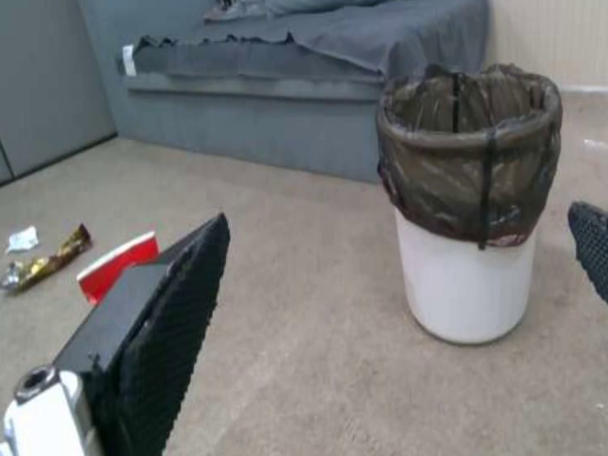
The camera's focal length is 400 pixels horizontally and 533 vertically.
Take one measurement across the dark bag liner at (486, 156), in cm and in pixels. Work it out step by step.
True span ≈ 23.0 cm
Edge pixels: (380, 156), (558, 156)
Span in the image = 558 − 380 = 178 px
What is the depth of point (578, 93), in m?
1.40
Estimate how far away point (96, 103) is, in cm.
162.2
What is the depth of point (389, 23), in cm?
96.2
